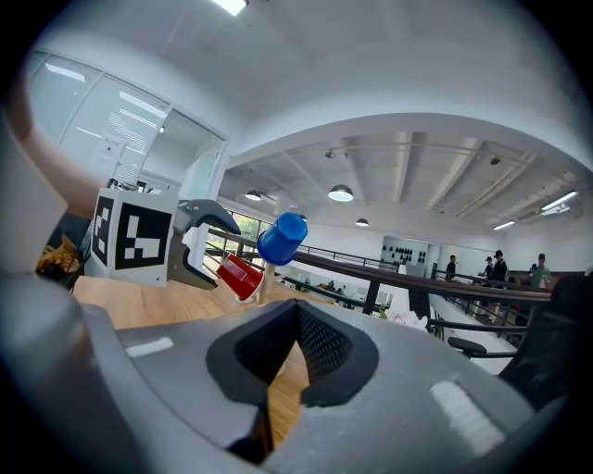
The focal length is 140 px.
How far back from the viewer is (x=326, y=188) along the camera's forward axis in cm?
548.8

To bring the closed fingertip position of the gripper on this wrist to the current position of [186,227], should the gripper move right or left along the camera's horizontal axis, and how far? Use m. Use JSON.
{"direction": "left", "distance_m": 0.112}

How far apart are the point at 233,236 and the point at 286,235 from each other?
5.188 ft

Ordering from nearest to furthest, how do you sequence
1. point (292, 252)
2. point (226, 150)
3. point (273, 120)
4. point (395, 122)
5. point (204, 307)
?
point (292, 252) → point (204, 307) → point (395, 122) → point (273, 120) → point (226, 150)

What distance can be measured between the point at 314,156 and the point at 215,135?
271.8 centimetres

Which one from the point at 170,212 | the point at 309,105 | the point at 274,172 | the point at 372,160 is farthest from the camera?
the point at 274,172

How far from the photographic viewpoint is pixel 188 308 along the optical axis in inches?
14.25

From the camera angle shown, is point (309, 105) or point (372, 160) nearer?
point (309, 105)

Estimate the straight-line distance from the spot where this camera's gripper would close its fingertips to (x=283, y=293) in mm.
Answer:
700

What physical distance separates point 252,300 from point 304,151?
3787mm

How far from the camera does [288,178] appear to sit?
5097 millimetres

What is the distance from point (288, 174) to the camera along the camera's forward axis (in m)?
4.824

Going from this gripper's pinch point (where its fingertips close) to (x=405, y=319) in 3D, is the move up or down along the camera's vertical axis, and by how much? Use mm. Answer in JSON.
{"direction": "down", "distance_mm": 160}

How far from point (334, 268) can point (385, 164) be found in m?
3.956

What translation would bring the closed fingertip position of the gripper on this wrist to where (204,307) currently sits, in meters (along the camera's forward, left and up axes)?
(0.296, 0.321, -0.218)

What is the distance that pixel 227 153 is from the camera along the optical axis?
1805mm

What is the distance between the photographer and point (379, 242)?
5.735m

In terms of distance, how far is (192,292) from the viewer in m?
0.471

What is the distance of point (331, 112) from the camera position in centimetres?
105.5

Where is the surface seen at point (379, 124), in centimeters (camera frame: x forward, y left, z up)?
(88.1, -67.7, 87.9)

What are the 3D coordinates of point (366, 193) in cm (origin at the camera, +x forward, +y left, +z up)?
(521.2, -280.9, 151.1)

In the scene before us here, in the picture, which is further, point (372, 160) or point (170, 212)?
point (372, 160)

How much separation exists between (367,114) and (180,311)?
63.05 inches

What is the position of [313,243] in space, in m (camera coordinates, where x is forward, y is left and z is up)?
(7.371, -0.882, -0.684)

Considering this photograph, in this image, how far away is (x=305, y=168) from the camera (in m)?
4.356

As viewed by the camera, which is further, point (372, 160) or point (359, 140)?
point (372, 160)

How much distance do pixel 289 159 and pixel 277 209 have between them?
1827 millimetres
